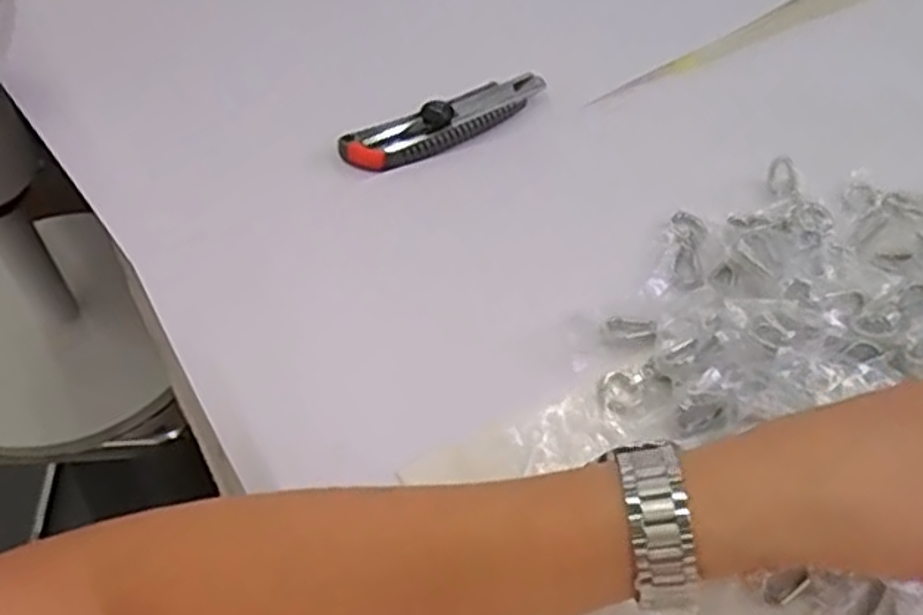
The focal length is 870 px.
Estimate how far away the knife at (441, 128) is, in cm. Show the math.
Edges: (345, 162), (546, 84)
Physical size parallel to the image plane ≈ 14.3 cm
Apparent size = √((546 − 345)² + (162 − 84)²) = 216 px
Depth = focal length × physical size ÷ apparent size = 870 × 14.3 ÷ 216 = 57.6 cm
